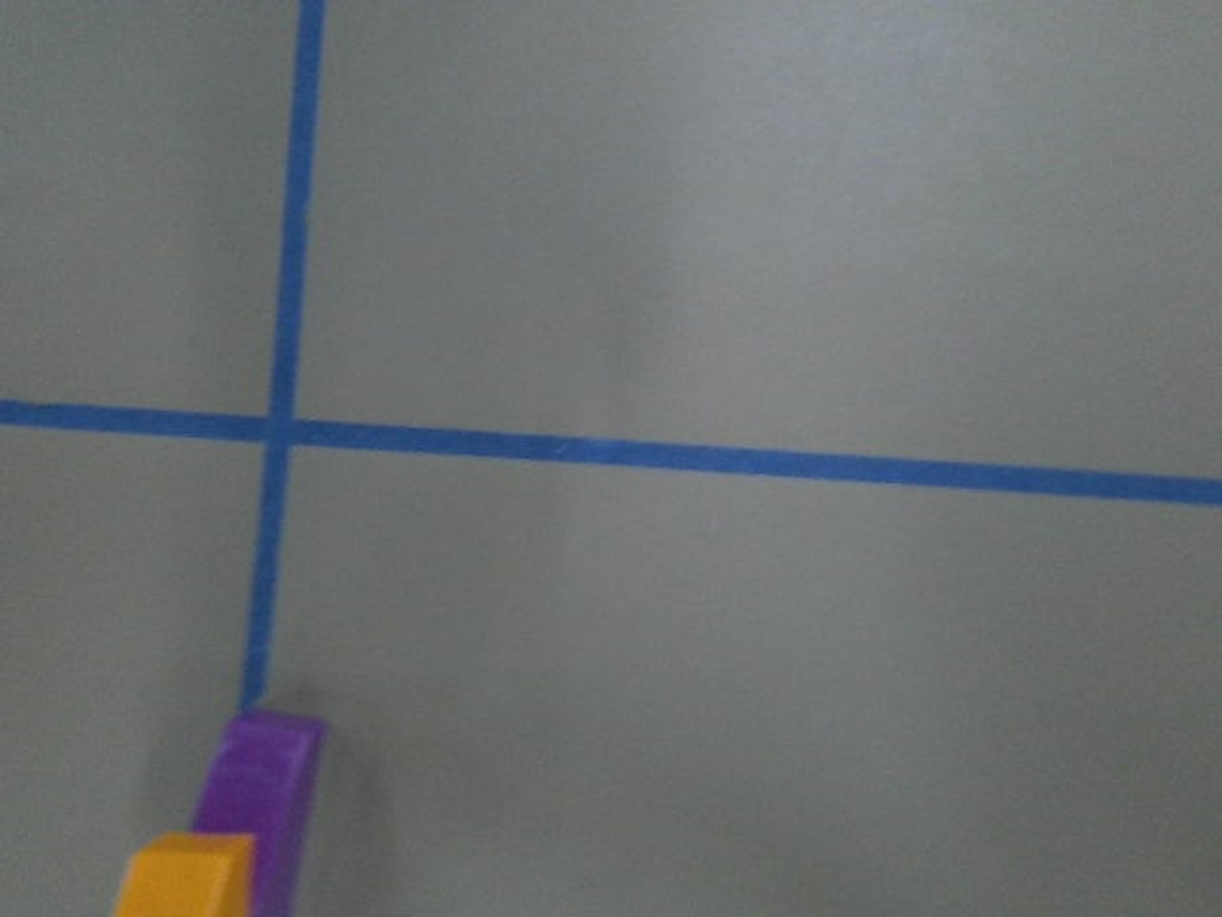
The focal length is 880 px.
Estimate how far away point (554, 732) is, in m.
0.33
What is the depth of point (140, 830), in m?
0.33
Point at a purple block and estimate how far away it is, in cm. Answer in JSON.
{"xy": [264, 765], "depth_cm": 30.8}
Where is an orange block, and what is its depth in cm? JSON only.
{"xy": [188, 874], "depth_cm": 27.1}
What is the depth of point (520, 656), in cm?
33.4
